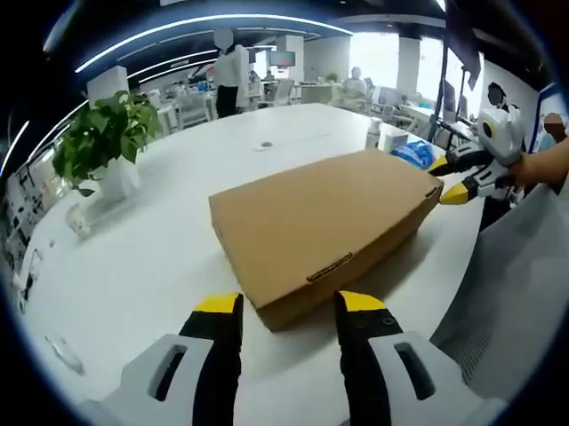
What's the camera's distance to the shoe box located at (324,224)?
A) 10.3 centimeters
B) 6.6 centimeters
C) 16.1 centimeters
C) 16.1 centimeters

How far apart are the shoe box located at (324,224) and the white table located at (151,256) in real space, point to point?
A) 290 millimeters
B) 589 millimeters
A) 290 millimeters

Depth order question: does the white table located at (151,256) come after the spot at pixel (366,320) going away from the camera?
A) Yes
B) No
A) Yes

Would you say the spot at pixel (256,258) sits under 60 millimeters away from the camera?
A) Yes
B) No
B) No

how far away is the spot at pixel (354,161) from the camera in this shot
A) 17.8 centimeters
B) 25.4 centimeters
B) 25.4 centimeters

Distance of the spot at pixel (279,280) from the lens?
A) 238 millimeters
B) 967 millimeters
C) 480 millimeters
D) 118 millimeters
D) 118 millimeters

